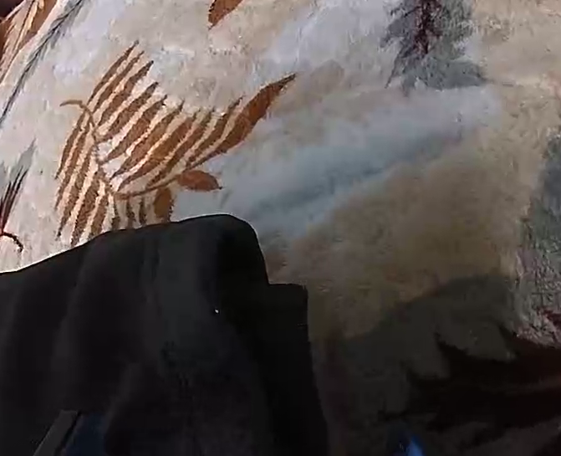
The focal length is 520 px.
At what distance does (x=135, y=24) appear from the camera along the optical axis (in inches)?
11.96

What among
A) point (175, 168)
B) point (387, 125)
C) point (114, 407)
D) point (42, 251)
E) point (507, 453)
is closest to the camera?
point (507, 453)

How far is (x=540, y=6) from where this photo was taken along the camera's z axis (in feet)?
0.446

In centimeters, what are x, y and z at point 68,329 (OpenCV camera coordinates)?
(-6.3, 2.9, 14.1)

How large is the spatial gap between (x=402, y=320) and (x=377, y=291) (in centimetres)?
1.2

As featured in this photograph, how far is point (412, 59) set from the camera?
161mm

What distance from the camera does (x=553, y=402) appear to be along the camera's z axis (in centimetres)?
10.1

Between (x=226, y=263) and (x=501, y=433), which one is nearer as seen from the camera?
(x=501, y=433)

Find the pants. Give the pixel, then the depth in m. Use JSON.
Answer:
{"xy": [140, 427], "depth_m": 0.118}

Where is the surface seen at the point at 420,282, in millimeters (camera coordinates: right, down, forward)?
(38, 14, 134)

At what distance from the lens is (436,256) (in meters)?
0.134

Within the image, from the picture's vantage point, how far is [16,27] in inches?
19.58

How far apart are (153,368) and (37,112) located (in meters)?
0.314

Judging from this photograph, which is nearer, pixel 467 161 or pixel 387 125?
pixel 467 161

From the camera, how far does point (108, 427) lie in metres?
0.122

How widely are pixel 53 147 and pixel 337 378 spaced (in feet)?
0.866

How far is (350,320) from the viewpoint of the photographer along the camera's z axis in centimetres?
14.3

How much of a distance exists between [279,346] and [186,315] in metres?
0.024
